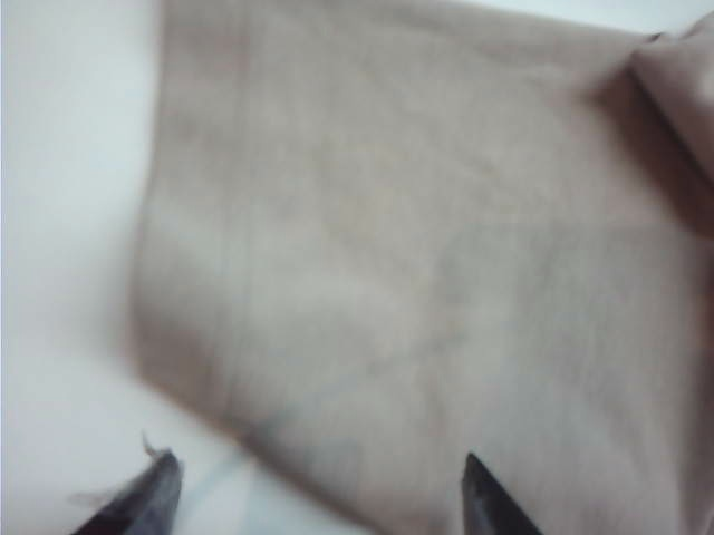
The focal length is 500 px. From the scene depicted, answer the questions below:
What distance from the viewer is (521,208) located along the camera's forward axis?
17.0 cm

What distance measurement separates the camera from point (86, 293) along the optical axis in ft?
0.440

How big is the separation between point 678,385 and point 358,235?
12.3cm

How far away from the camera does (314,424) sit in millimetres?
144

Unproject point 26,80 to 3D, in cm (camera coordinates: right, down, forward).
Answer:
(-9.2, -5.1, 13.7)

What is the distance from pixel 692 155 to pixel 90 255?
204 mm

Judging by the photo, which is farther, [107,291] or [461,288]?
[461,288]

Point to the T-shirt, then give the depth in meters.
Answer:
(392, 222), 0.158 meters

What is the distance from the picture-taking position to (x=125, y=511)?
0.257 feet

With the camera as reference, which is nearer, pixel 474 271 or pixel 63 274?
pixel 63 274

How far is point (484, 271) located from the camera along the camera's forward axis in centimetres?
16.3

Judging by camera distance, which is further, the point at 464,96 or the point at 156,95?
the point at 464,96

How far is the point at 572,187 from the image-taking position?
0.176m

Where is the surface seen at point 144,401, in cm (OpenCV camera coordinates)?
(-5.9, 3.5, 13.4)

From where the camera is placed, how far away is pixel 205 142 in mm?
147

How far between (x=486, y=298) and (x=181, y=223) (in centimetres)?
9.5

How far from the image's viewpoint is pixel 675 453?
17.0 centimetres

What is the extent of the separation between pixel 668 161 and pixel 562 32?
2.40 inches
